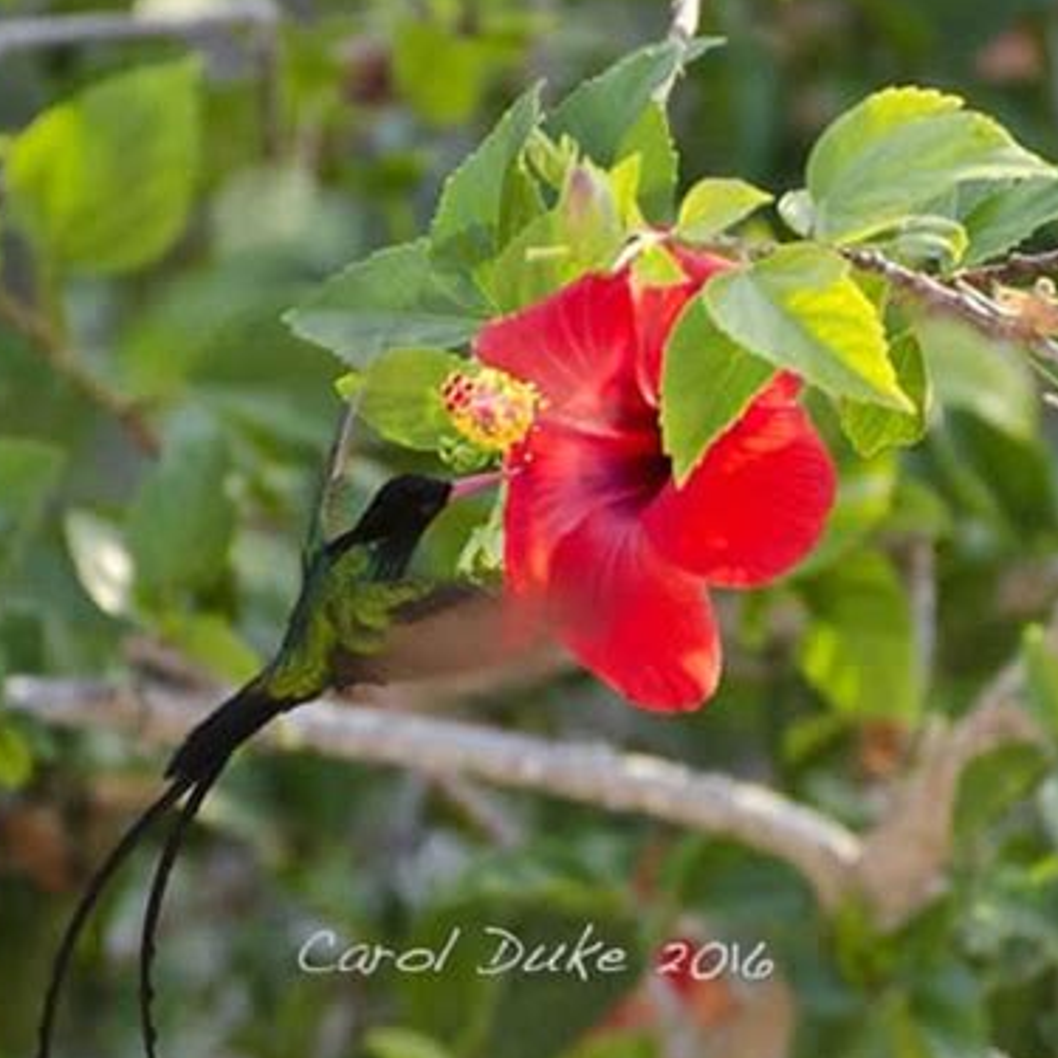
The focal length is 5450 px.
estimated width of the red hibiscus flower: 0.1 m
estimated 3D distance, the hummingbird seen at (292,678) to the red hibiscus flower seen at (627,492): 0.1 m
